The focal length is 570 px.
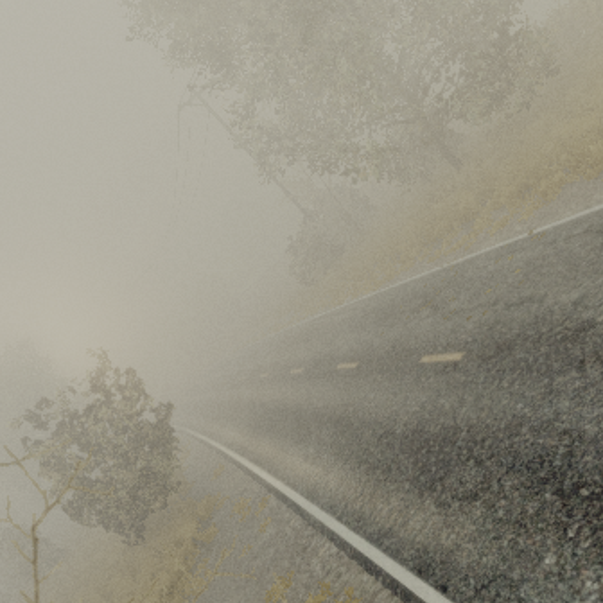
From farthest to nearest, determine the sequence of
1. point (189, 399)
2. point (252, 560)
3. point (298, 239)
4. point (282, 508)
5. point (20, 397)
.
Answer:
point (20, 397) → point (189, 399) → point (298, 239) → point (282, 508) → point (252, 560)

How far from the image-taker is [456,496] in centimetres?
698

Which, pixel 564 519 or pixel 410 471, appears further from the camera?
pixel 410 471

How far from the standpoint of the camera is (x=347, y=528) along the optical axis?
8.74 metres

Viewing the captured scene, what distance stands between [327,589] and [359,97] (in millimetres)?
15200

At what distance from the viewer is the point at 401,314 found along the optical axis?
591 inches

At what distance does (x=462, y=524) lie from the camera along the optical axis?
255 inches

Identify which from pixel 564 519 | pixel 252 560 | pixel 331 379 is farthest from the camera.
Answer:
pixel 331 379

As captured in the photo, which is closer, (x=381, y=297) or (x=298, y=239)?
(x=381, y=297)

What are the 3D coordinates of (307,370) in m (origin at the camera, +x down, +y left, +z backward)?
(2.34, -0.22, -18.71)

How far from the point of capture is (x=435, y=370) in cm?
1039

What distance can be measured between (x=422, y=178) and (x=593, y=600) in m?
24.4

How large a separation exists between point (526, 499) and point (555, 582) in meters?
1.16

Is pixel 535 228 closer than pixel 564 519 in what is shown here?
No

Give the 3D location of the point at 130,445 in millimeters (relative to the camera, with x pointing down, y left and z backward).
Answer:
(4737, 5542, -18268)

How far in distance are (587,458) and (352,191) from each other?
3101 centimetres

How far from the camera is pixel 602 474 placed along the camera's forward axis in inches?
210

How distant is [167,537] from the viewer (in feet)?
55.9

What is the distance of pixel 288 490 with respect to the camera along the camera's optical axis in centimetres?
1217

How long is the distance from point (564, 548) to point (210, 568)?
32.6 ft

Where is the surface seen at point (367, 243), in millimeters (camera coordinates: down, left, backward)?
(-2702, -3240, -28701)

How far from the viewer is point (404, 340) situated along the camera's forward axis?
43.1 ft
